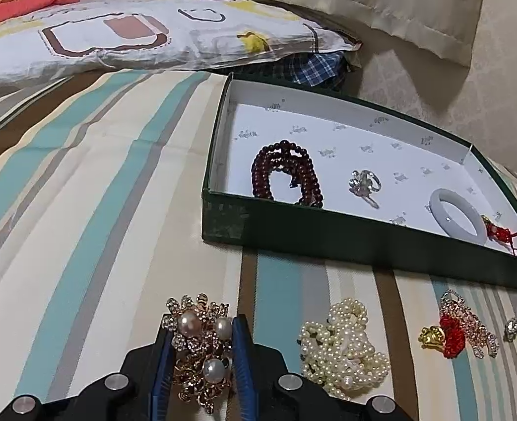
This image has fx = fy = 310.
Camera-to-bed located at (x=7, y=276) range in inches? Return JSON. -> {"estimate_in": 4.8}
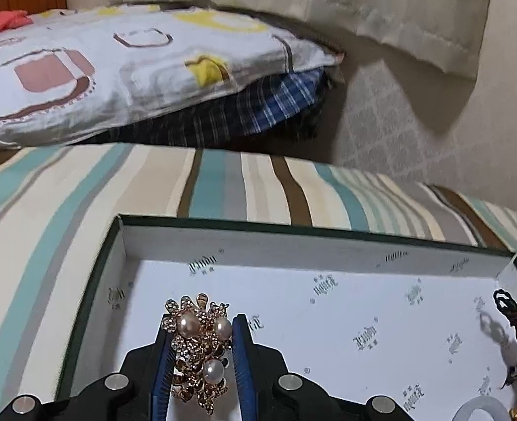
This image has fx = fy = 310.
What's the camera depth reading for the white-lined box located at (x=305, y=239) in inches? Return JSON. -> {"estimate_in": 7.0}
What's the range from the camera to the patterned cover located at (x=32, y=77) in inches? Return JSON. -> {"estimate_in": 14.2}
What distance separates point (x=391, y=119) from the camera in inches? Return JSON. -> {"estimate_in": 31.4}
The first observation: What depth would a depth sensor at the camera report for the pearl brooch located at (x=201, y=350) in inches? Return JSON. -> {"estimate_in": 4.2}
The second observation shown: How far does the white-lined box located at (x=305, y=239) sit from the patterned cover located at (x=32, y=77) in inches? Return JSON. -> {"estimate_in": 19.1}
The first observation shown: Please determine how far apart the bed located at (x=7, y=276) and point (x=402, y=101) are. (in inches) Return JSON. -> {"estimate_in": 43.0}
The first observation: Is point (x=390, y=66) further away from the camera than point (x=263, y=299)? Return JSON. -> {"estimate": true}
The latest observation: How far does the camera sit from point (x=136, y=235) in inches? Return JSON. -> {"estimate_in": 6.4}
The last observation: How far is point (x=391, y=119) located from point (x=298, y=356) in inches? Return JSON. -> {"estimate_in": 32.2}
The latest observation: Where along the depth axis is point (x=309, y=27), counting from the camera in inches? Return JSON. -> {"estimate_in": 31.6}
